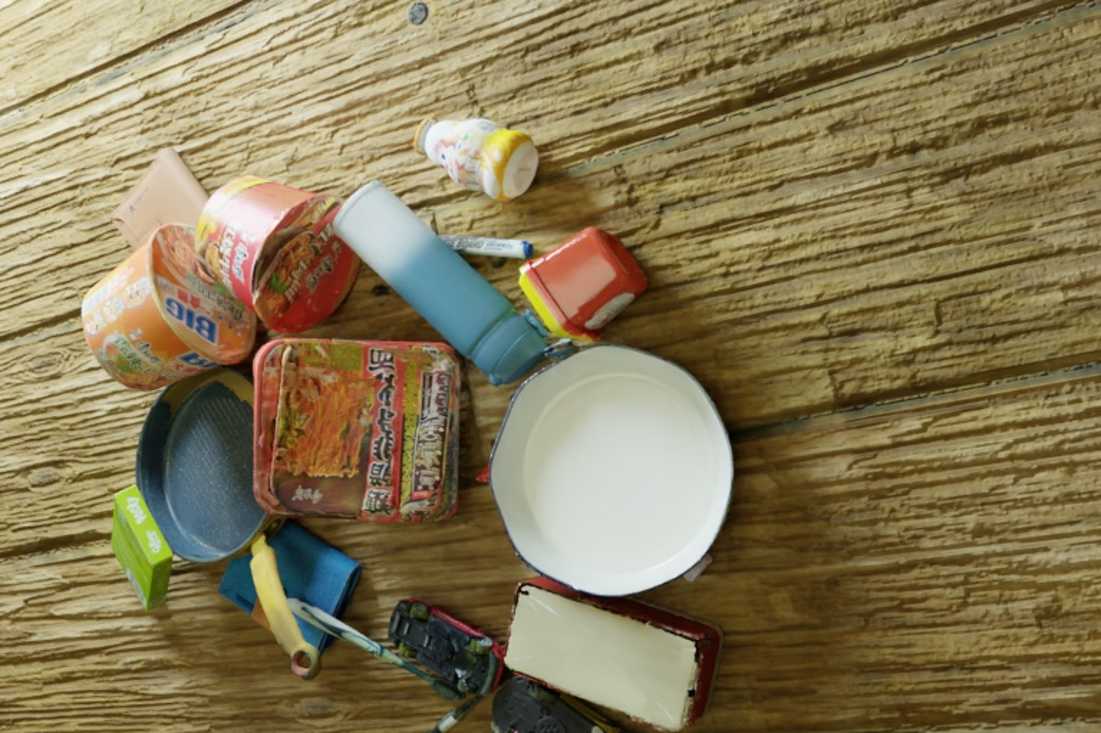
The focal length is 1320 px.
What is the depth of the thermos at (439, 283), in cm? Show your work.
Opposite edges: (347, 199), (531, 370)
Real span parallel to the image plane ~ 22.3 cm
Span in pixels = sqrt((531 - 347)**2 + (370 - 199)**2) = 251 px
Depth = focal length * real span / span in pixels = 1320 * 22.3 / 251 = 117.3 cm
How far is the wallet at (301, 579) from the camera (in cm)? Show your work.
Opposite edges: (237, 557), (344, 615)
Real span parallel to the image plane ~ 12.0 cm
Span in pixels = sqrt((344 - 237)**2 + (615 - 557)**2) = 122 px
Depth = focal length * real span / span in pixels = 1320 * 12.0 / 122 = 129.8 cm
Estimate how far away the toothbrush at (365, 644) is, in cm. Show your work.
Opposite edges: (287, 601), (461, 695)
Real span parallel to the image plane ~ 18.5 cm
Span in pixels = sqrt((461 - 287)**2 + (695 - 601)**2) = 198 px
Depth = focal length * real span / span in pixels = 1320 * 18.5 / 198 = 123.3 cm
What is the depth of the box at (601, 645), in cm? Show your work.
Opposite edges: (511, 620), (712, 685)
Real span parallel to the image plane ~ 17.6 cm
Span in pixels = sqrt((712 - 511)**2 + (685 - 620)**2) = 211 px
Depth = focal length * real span / span in pixels = 1320 * 17.6 / 211 = 110.1 cm
